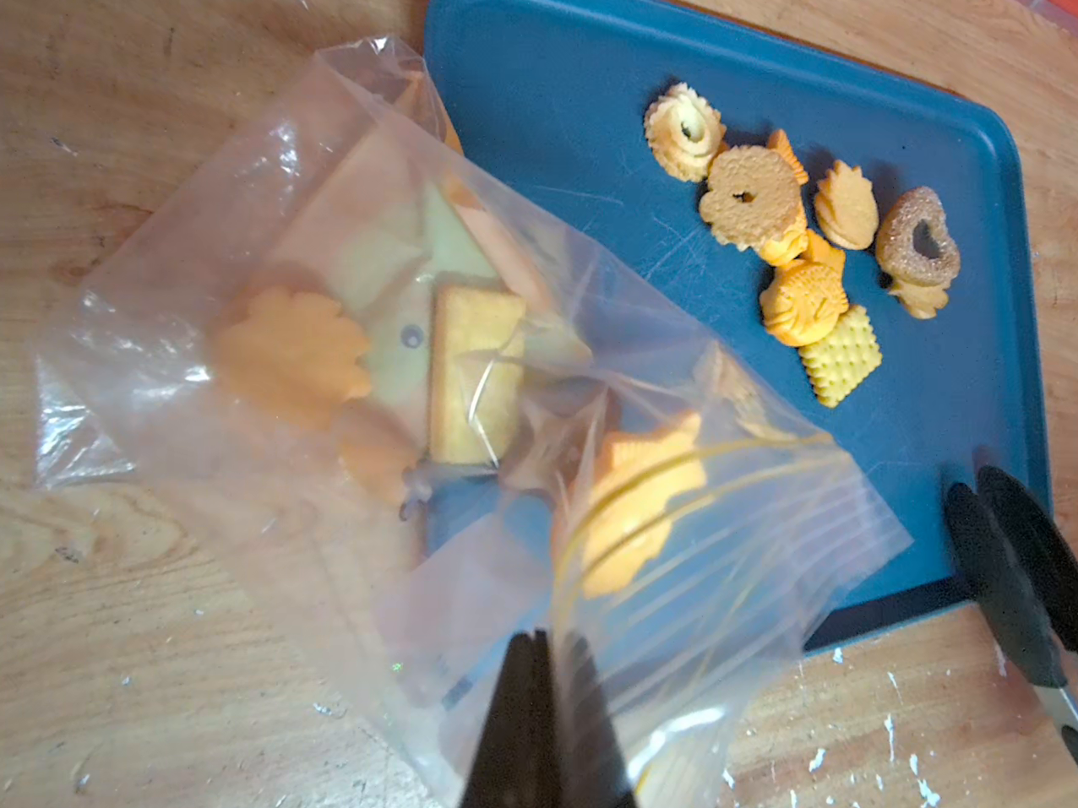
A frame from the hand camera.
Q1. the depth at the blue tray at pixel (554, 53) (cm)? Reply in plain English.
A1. About 23.4 centimeters from the camera.

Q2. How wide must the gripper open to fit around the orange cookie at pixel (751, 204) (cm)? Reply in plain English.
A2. My estimate is 4.2 centimeters.

